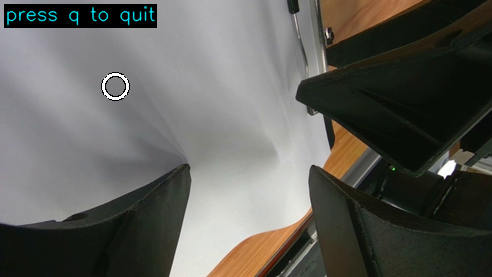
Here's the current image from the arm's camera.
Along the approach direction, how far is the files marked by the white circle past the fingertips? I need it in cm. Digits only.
1.0

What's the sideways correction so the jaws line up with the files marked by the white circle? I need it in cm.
6.1 to the left

